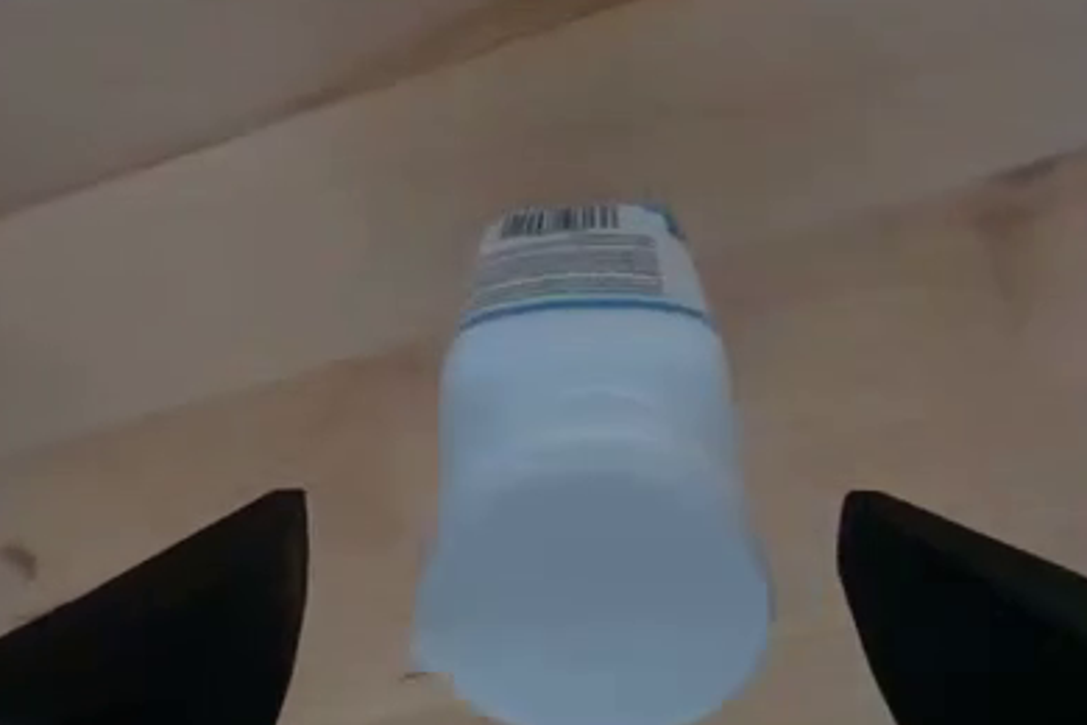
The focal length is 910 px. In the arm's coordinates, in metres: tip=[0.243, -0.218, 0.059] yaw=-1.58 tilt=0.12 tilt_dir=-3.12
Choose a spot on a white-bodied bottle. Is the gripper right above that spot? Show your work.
White-bodied bottle: at (589, 497)
Where the gripper would land: (588, 536)
Offset right in the image ≈ -0.001 m
Offset up in the image ≈ 0.012 m
Image right, in the arm's axes = (cos(yaw), sin(yaw)) = (cos(-1.58), sin(-1.58)) = (-0.009, -1.000)
Image up, in the arm's axes = (-sin(yaw), cos(yaw)) = (1.000, -0.009)
Move = offset right × image right + offset up × image up = -0.001 × (-0.009, -1.000) + 0.012 × (1.000, -0.009) = (0.012, 0.001) m
Target = tip + move = (0.243, -0.218) + (0.012, 0.001) = (0.255, -0.217) m
Distance to move = √(0.012² + 0.001²) = 0.012 m
Lined up (within 0.02 m)? 0.012 < 0.02, so yes
